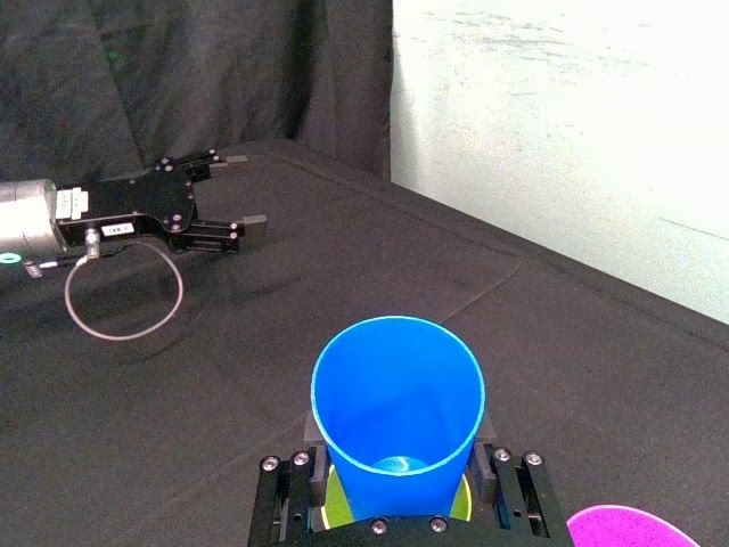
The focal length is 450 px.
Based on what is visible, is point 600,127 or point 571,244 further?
point 571,244

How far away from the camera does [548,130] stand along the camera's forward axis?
2.372ft

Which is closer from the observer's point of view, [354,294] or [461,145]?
[354,294]

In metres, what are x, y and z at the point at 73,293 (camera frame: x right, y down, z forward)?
(-0.307, 0.013, 0.462)

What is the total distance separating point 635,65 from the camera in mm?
593

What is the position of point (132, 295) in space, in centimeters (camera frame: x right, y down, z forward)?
(-24.1, 1.5, 45.5)

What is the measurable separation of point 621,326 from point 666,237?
1.133 feet

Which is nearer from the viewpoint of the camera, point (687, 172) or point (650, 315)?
point (650, 315)

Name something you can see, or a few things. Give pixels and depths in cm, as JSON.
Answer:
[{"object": "blue cup", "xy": [399, 422], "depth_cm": 19.5}]

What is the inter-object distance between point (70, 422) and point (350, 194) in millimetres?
428

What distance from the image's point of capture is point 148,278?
0.479 metres

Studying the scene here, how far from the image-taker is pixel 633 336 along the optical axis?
38.0 centimetres

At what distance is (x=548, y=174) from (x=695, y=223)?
0.229m

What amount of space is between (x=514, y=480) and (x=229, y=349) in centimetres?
29.4

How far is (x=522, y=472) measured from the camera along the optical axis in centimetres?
15.1

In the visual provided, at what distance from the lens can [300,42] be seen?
0.793m

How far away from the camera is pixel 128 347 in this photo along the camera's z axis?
0.394 meters

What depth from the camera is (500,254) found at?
0.491m
